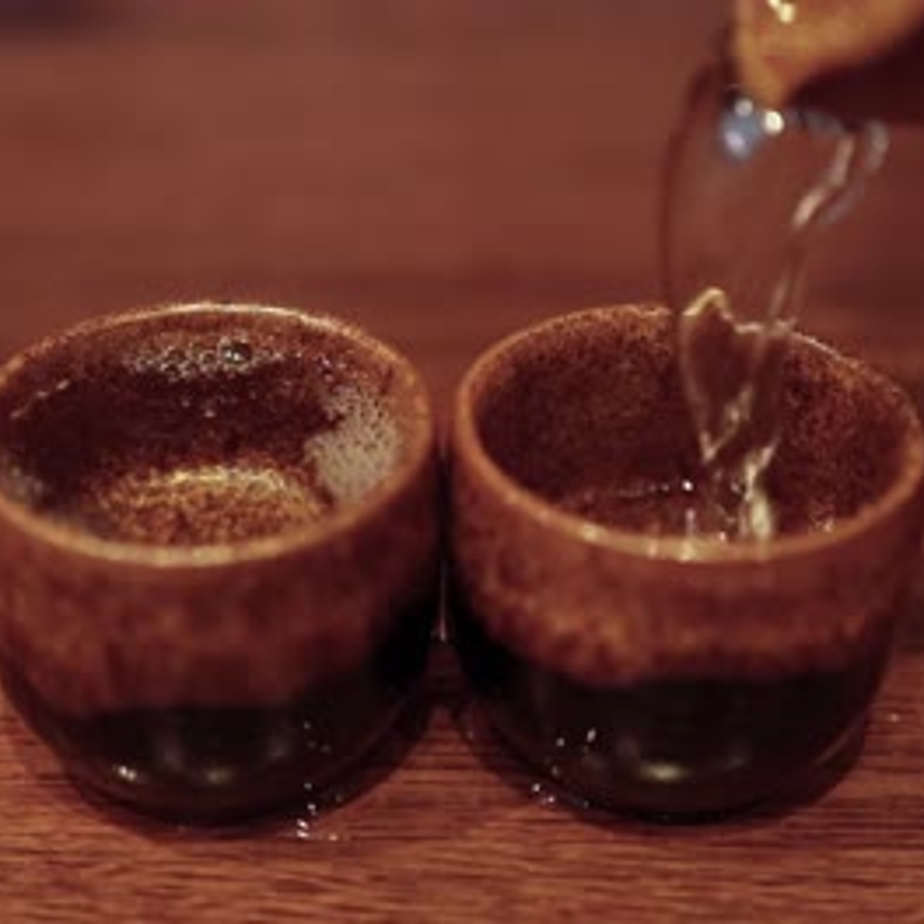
<question>Need the closer of the brown glazed cup at pixel (204, 551) and the point at (922, 362) to the camera.</question>
<answer>brown glazed cup at pixel (204, 551)</answer>
<question>So how far away from us is the cup rim at pixel (201, 551) in this picture in millimetres? Leave out the unit.</question>
<answer>289</answer>
<question>How far would I have to move to get from the cup rim at pixel (201, 551) to the point at (799, 29) in a straight line in millimetres? Leave out the unit.</question>
<answer>85</answer>
<question>What is the true 3D distance from the point at (589, 491) to the brown glazed cup at pixel (204, 551) in millimetres? Leave out the unit.</question>
<answer>67</answer>
<question>What depth would a depth sensor at the camera report for the point at (799, 29) in millimetres? Leave out the unit.</question>
<answer>301</answer>
<question>At what distance from the camera does the point at (526, 540) appear in millimetres? Leave out the unit.</question>
<answer>296</answer>
